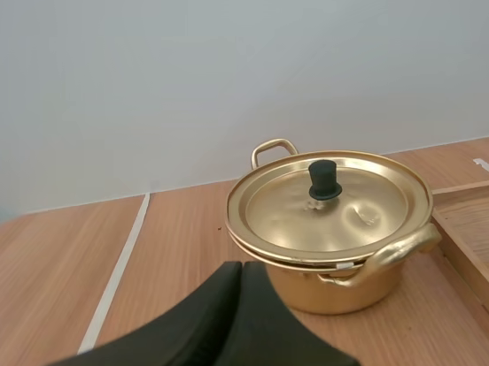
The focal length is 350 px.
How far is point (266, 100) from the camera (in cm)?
44.5
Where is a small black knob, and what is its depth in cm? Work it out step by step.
Position in the image: (326, 187)
Opposite edges: (324, 160), (325, 199)
Size in the image = √((325 − 324)² + (199 − 160)²) = 39 px
Physical size ≈ 3.2 cm
Depth = focal length × physical size ÷ size in the image = 350 × 3.2 ÷ 39 = 28.7 cm
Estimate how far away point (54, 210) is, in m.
0.485
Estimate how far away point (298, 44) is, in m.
0.414
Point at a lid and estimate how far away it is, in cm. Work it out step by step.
Position in the image: (326, 207)
Opposite edges: (227, 208), (431, 208)
Size in the image = 431 − 227 = 204 px
Physical size ≈ 16.3 cm
Depth = focal length × physical size ÷ size in the image = 350 × 16.3 ÷ 204 = 28.0 cm
